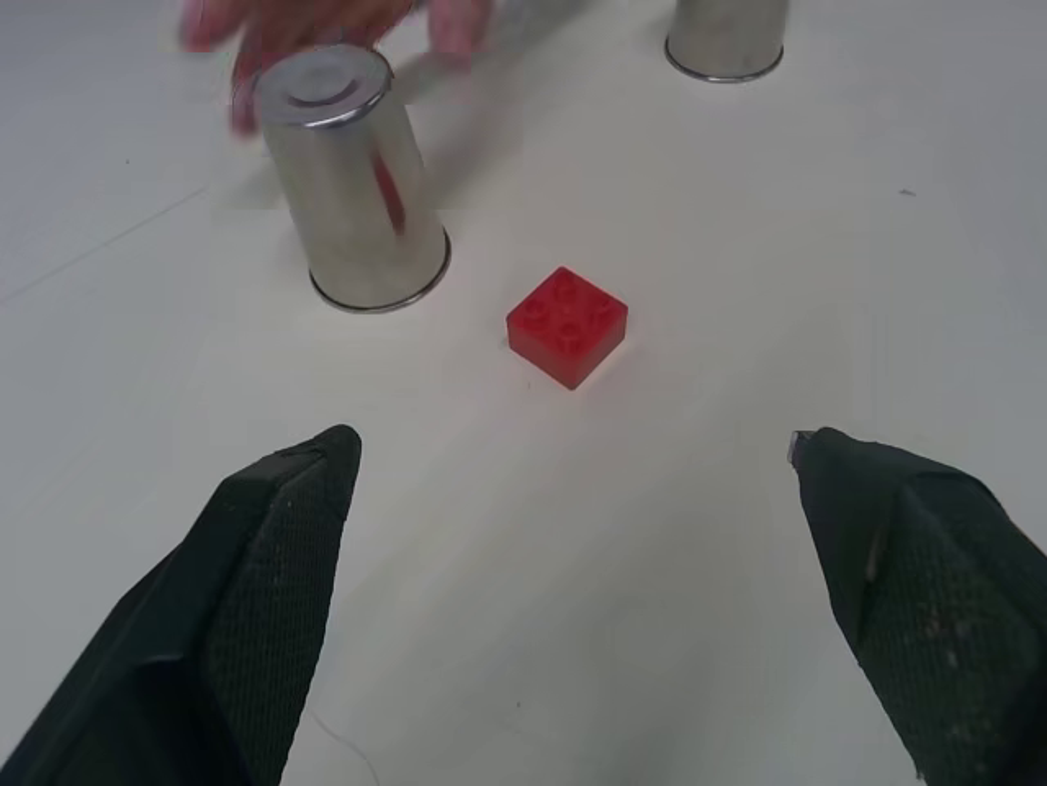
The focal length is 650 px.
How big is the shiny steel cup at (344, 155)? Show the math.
Real span ~ 9.5 cm
Edges: (309, 52), (397, 307)
Span in pixels = sqrt((397 - 309)**2 + (307 - 52)**2) = 270 px
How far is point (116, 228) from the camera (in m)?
0.30
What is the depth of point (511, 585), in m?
0.20
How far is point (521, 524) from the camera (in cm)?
20.7
